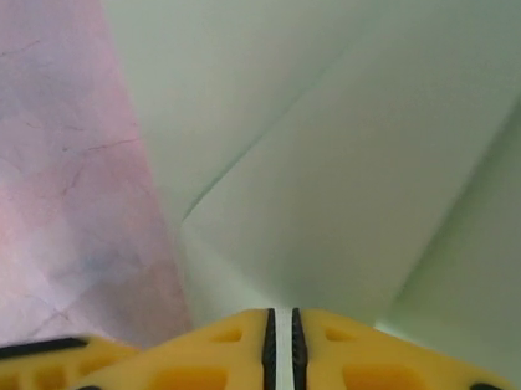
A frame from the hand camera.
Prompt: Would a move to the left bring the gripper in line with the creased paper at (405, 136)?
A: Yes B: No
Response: B

